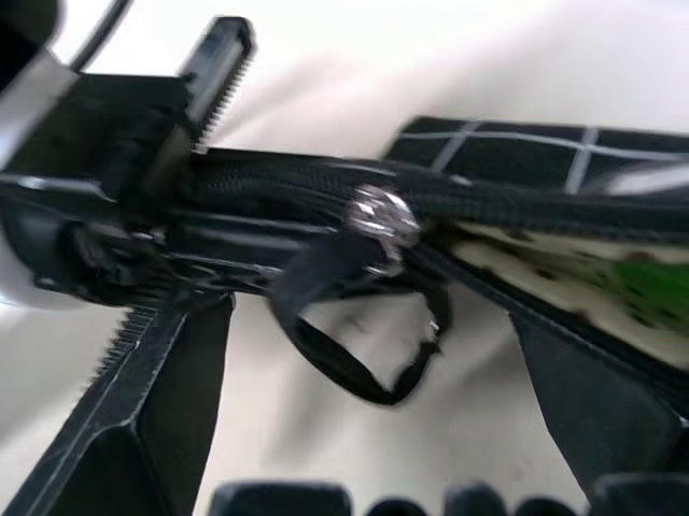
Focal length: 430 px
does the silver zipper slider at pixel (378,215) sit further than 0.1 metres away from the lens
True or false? false
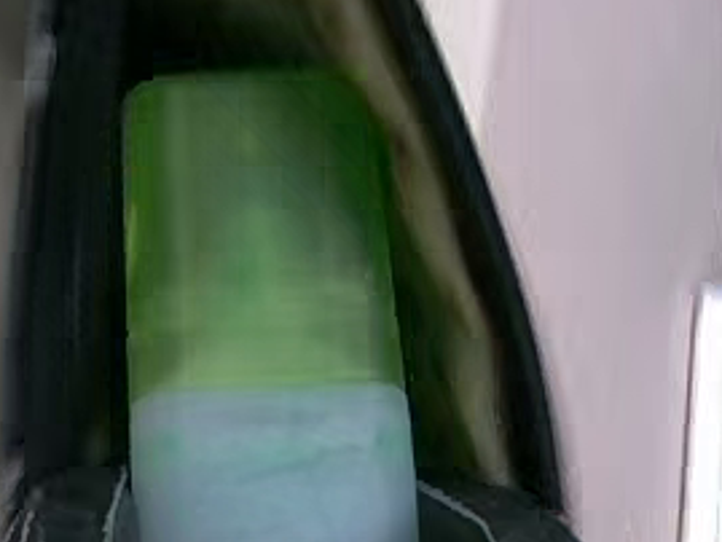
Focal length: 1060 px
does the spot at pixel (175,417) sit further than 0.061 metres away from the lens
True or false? true
